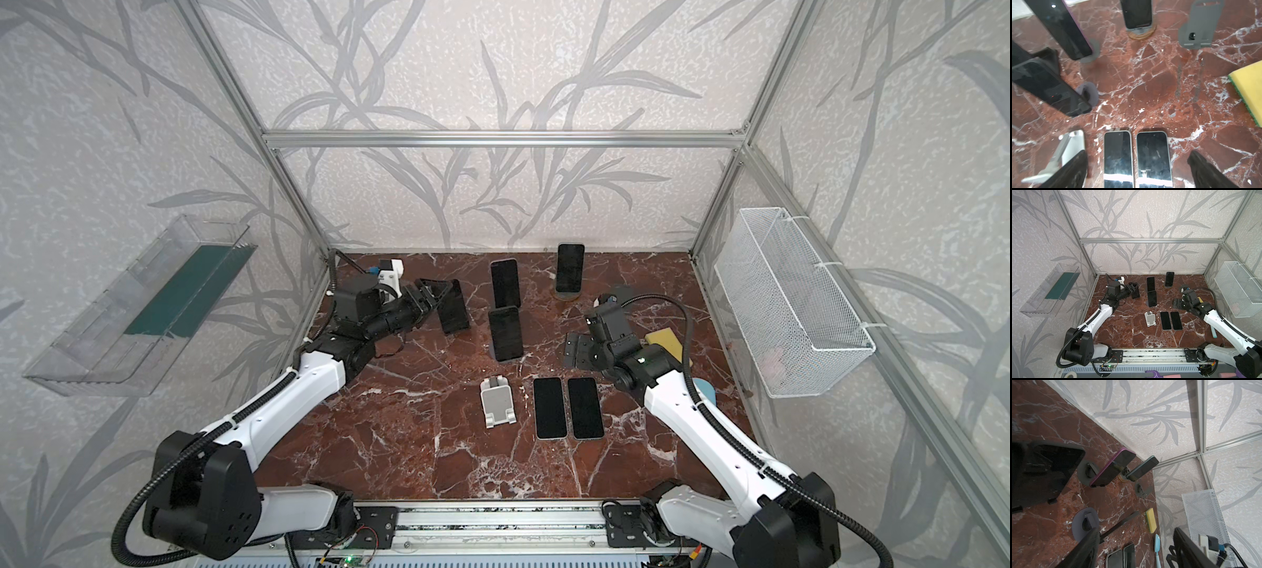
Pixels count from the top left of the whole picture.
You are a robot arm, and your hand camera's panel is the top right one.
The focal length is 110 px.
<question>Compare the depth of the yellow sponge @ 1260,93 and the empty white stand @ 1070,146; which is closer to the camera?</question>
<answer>the yellow sponge</answer>
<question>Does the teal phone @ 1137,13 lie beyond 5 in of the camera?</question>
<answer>yes</answer>
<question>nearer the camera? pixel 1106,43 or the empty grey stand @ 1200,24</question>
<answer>the empty grey stand @ 1200,24</answer>
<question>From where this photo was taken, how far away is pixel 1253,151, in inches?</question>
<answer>about 8.2 in</answer>
